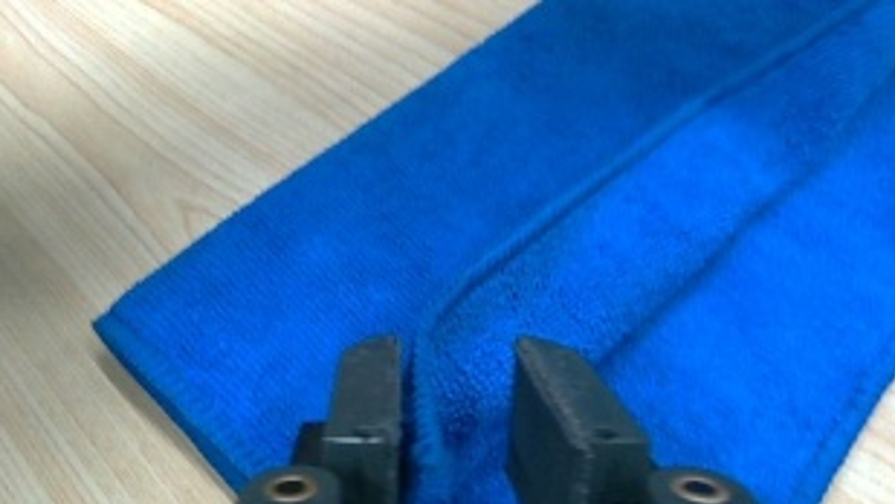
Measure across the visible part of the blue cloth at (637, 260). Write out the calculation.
Physical span ≈ 16.0 cm
Endpoints: (455, 64), (833, 472)
Span in the image = √((833 - 455)² + (472 - 64)²) = 556 px
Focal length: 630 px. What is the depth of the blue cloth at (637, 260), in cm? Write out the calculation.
Depth = focal length × physical span / span in the image = 630 × 16.0 / 556 = 18.1 cm
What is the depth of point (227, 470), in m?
0.14
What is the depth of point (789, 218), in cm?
17.4
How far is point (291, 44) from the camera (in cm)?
23.6
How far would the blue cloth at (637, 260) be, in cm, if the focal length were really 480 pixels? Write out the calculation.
Depth = focal length × physical span / span in the image = 480 × 16.0 / 556 = 13.8 cm
